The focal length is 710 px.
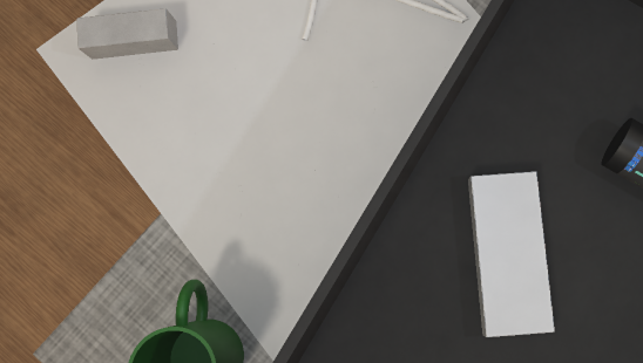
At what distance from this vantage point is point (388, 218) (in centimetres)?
68.2

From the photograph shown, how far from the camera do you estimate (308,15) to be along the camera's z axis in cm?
71.8

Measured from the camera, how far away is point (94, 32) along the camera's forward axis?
27.42 inches

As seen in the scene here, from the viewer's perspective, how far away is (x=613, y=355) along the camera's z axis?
0.65 meters

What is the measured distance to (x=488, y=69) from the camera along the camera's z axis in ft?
2.27

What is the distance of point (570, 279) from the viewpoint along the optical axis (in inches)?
25.94

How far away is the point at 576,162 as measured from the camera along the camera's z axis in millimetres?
673
